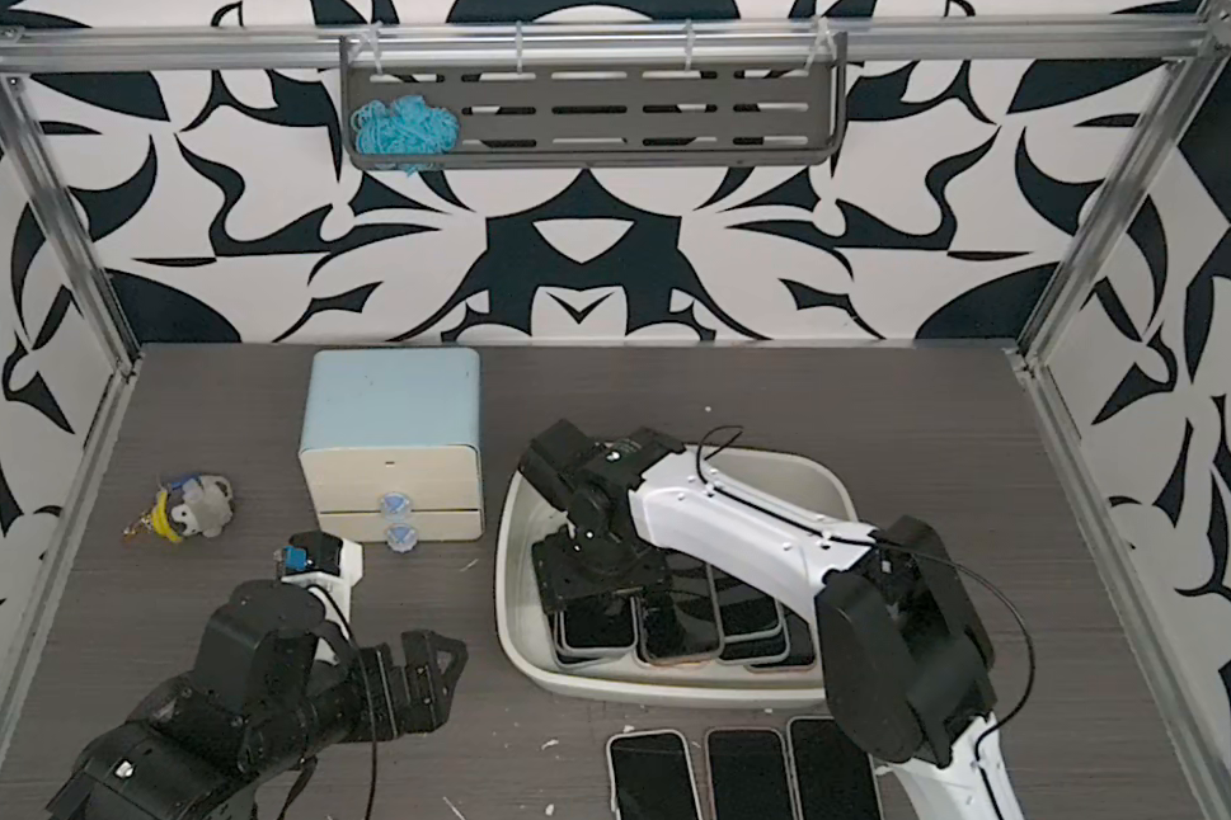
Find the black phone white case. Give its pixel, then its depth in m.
(752, 795), 0.862 m
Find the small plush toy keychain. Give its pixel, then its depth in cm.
(195, 503), 101.4 cm
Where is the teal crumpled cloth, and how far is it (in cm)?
(407, 126), 92.2 cm
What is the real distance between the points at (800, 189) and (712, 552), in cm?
59.3
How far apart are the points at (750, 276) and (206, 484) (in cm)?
68.5
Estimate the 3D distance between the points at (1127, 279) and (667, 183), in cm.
53.0
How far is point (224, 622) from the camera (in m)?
0.54
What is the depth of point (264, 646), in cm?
53.7
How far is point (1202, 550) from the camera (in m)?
0.97
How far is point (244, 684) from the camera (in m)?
0.53
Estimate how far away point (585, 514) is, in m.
0.74
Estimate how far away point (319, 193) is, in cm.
109.3
